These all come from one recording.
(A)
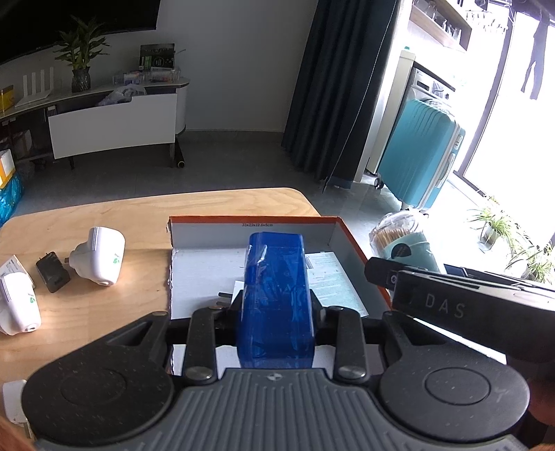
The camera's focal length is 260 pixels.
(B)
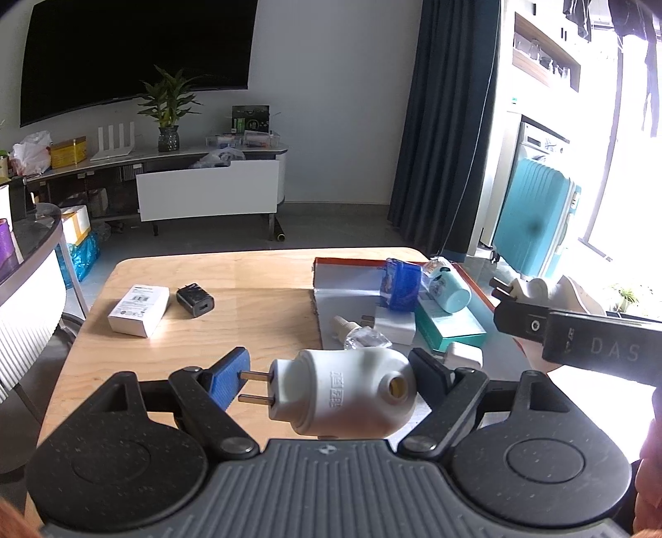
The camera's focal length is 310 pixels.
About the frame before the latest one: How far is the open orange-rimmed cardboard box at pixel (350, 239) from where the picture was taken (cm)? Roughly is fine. It's roughly 32 centimeters from the lens.
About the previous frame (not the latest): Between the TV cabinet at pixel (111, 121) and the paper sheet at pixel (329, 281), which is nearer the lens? That's the paper sheet.
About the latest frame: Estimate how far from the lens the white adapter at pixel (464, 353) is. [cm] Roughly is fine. Estimated at 29 centimeters.
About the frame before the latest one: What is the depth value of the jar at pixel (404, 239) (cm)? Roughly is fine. Roughly 16 centimeters from the viewpoint.
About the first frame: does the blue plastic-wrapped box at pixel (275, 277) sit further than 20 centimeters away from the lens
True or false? false
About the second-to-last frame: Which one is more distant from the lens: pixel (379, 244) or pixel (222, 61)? pixel (222, 61)
